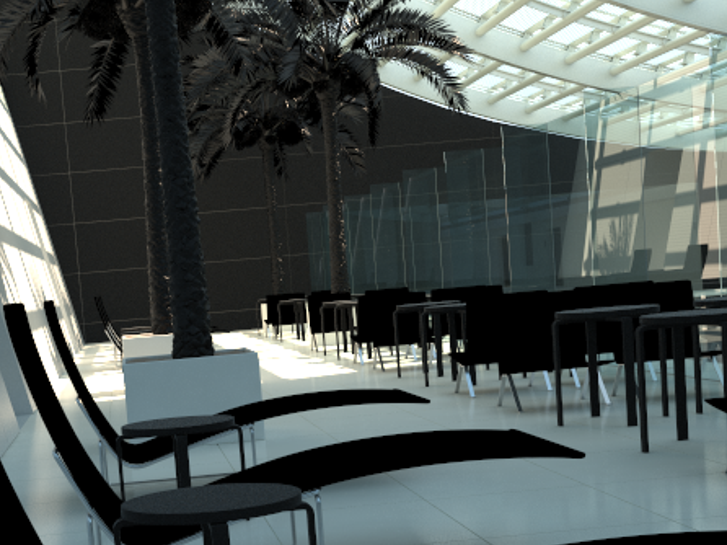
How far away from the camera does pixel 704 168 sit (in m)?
12.4

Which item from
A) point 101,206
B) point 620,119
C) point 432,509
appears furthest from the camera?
point 101,206

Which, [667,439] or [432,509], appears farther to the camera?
[667,439]

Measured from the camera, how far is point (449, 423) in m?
10.6

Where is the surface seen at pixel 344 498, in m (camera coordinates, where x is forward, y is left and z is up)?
(7.36, 0.09, -1.17)

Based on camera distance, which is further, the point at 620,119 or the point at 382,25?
the point at 382,25

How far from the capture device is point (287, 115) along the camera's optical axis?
3357 centimetres

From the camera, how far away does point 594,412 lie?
10341 mm

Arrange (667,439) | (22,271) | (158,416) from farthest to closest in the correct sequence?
(22,271) > (158,416) > (667,439)

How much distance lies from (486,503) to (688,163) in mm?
6530

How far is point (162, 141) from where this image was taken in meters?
10.9

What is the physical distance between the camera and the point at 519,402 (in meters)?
11.1

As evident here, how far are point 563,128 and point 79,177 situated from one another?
68.9ft

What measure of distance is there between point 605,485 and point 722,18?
18.3 m

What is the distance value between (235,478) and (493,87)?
31.0 m

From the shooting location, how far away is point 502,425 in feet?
33.6

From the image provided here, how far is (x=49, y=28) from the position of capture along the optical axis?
115ft

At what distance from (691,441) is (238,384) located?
10.9 ft

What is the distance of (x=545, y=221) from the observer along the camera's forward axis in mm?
16619

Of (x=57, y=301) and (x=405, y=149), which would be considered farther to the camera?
(x=405, y=149)

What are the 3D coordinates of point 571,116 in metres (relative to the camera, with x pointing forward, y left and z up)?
(15.76, -2.16, 1.61)

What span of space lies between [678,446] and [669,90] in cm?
534

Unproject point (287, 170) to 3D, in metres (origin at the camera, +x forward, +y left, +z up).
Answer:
(35.83, 1.91, 2.49)
